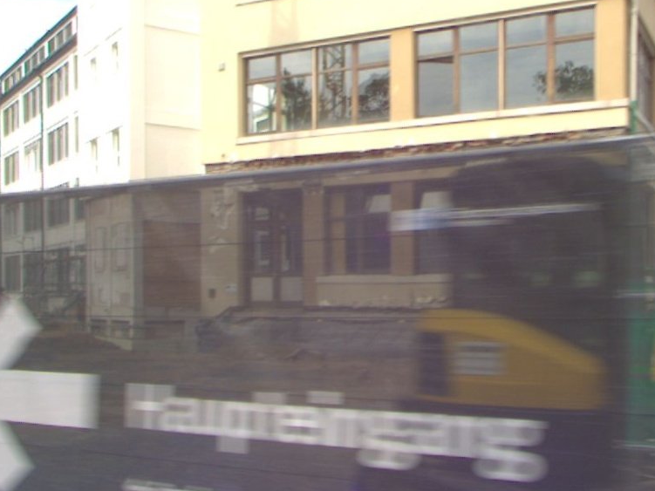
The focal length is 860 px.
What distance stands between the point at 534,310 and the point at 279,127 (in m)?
24.7

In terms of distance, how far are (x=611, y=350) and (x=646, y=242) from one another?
12.3 inches

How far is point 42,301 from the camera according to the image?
3.60 metres

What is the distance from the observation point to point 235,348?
10.1ft

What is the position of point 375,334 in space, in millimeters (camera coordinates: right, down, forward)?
(160, 284, 2828)

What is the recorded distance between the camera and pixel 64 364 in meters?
3.51

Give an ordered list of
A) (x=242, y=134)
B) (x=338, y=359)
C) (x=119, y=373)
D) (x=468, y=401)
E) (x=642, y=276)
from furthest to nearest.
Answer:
1. (x=242, y=134)
2. (x=119, y=373)
3. (x=338, y=359)
4. (x=468, y=401)
5. (x=642, y=276)

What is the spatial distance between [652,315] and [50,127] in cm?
6439

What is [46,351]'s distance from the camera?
357cm

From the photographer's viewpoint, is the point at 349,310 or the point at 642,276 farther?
the point at 349,310

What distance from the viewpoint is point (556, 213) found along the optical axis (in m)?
2.56

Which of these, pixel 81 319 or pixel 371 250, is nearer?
pixel 371 250

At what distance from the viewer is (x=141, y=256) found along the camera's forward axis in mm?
3402

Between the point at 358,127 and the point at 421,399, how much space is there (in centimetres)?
2285

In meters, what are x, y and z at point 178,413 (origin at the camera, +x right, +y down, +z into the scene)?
(-0.55, 0.61, 3.19)

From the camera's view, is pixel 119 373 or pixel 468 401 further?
pixel 119 373

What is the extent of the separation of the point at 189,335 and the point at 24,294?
0.91m

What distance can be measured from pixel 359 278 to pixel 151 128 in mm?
37385

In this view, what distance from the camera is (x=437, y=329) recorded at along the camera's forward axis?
8.91ft

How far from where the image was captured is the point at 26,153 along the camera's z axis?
6853 cm

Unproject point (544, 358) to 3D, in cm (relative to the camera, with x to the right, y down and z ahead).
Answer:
(66, 33, 253)

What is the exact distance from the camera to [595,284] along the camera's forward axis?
247 centimetres

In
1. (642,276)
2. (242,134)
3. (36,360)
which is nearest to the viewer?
(642,276)
